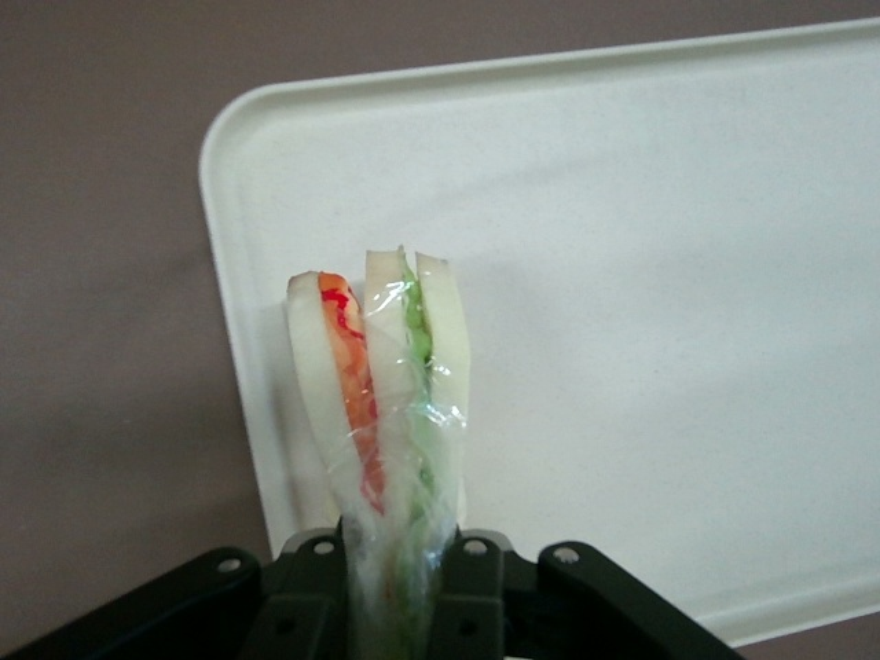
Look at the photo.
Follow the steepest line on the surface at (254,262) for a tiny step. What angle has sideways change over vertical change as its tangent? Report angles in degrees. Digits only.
89
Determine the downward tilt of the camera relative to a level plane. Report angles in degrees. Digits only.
83
